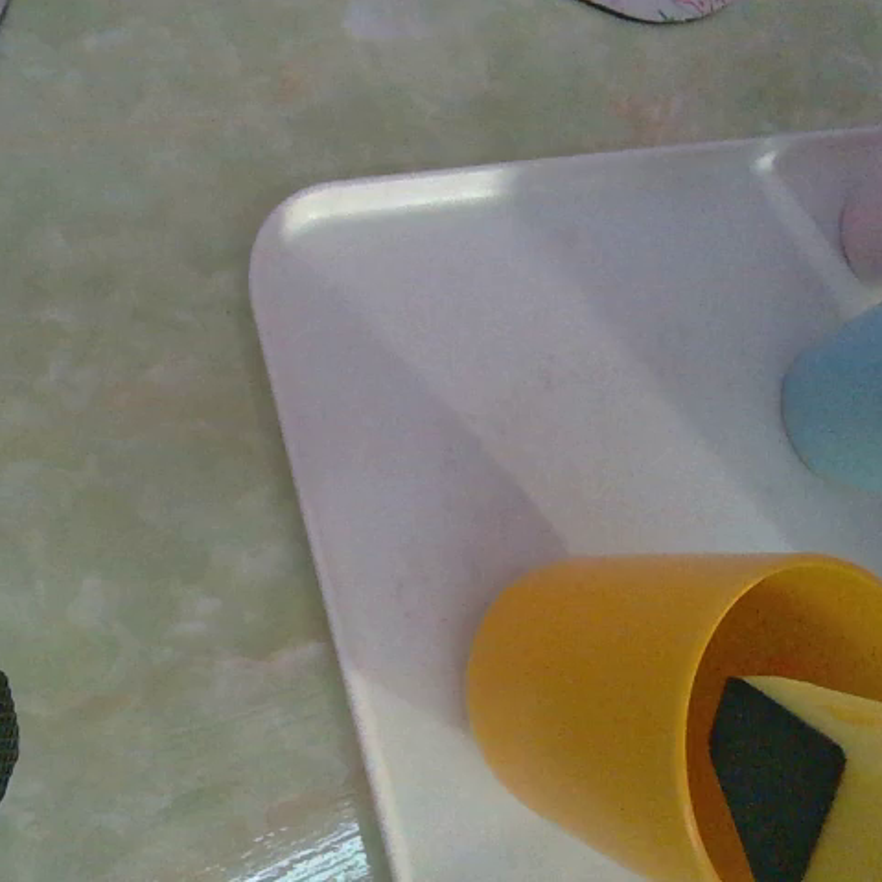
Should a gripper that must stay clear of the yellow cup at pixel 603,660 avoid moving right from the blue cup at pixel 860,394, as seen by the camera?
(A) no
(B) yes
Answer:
(A) no
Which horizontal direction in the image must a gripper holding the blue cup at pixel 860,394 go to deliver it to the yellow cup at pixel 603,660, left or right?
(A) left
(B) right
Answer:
(A) left
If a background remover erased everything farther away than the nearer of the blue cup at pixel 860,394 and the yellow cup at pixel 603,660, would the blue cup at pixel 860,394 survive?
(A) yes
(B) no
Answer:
(B) no
